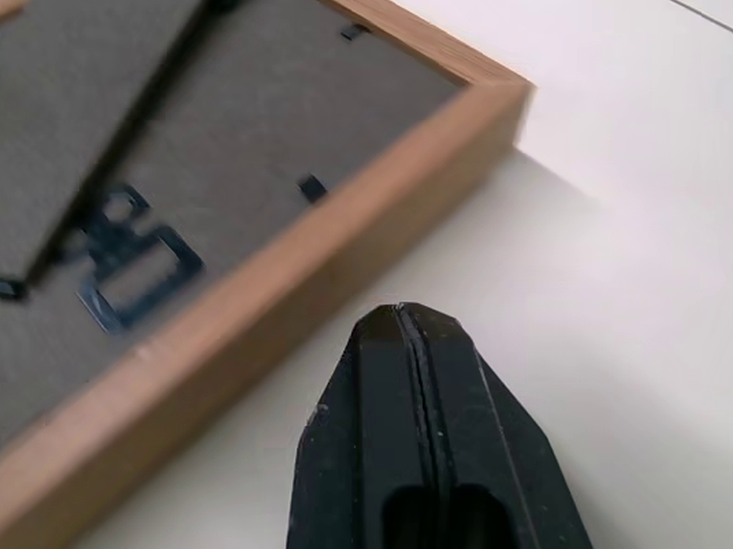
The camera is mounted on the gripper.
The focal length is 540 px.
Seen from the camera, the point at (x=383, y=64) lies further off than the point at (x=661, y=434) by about 2cm.
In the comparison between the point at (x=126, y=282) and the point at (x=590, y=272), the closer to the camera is the point at (x=126, y=282).
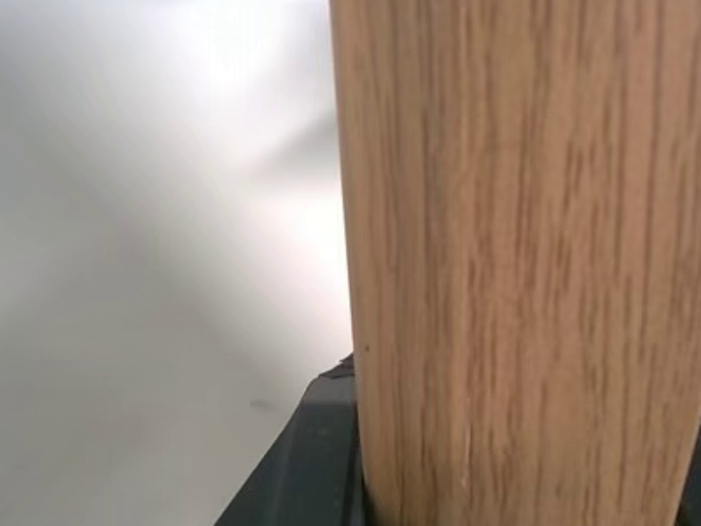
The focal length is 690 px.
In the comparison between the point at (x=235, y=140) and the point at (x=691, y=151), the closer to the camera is the point at (x=691, y=151).
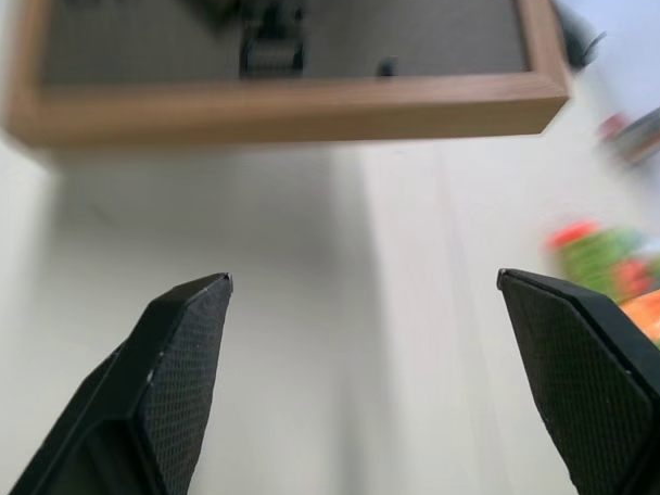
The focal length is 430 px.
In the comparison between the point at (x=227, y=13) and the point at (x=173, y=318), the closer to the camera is the point at (x=173, y=318).
